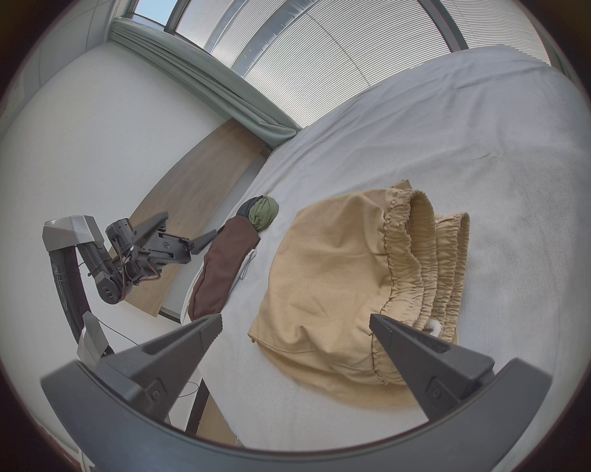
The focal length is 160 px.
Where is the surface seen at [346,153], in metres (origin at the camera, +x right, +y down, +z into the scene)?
(0.135, -0.216, 0.378)

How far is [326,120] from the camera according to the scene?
2.512ft

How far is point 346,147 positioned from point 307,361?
472mm

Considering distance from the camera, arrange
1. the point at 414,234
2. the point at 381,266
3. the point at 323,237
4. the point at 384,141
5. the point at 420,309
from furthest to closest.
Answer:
the point at 384,141
the point at 323,237
the point at 381,266
the point at 414,234
the point at 420,309

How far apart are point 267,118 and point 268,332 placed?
1361 mm

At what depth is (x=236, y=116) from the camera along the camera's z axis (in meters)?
1.025

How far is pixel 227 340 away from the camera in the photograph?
0.949ft

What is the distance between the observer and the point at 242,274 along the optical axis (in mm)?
407

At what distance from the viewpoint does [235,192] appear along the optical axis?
1.069m

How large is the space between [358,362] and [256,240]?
0.401 meters

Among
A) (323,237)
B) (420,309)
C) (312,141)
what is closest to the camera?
(420,309)

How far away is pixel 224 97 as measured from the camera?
90.5 centimetres

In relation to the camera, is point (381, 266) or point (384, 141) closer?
point (381, 266)

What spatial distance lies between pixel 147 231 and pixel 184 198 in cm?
84.2

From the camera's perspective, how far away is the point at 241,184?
1107 mm

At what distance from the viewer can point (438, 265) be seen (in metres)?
0.106

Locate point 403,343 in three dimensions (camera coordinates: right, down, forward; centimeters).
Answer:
(5.0, 4.9, 5.5)

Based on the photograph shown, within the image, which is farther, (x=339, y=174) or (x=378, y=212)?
(x=339, y=174)

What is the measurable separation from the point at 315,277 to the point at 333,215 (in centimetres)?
9.1

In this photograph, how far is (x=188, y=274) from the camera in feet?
2.624

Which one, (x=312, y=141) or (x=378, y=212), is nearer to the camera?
(x=378, y=212)

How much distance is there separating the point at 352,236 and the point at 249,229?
37.0 cm

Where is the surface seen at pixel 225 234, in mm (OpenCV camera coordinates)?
(-244, -9, 538)
